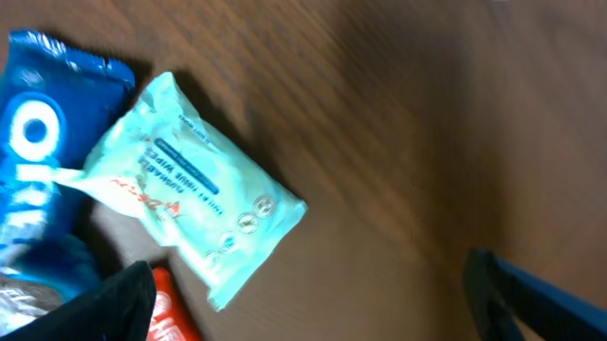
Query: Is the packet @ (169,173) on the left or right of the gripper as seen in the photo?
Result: left
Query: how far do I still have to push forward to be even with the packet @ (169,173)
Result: 79 mm
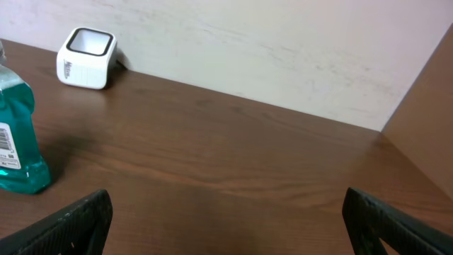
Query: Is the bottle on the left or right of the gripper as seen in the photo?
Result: left
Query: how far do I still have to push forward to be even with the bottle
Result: 112 mm
